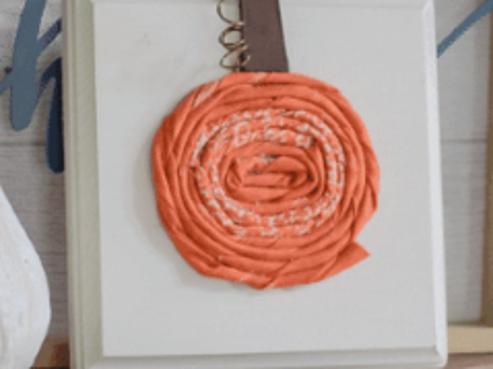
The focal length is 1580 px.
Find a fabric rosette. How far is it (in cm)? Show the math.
Location: (265, 180)
Edge pixels: (155, 135), (368, 219)
Apparent span = √((368 − 155)² + (219 − 135)²) = 229 px
True span ≈ 11.5 cm
Depth = focal length × true span ÷ apparent span = 1580 × 11.5 ÷ 229 = 79.3 cm
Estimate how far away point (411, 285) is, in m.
0.812
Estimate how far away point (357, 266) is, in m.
0.806
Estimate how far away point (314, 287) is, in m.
0.799
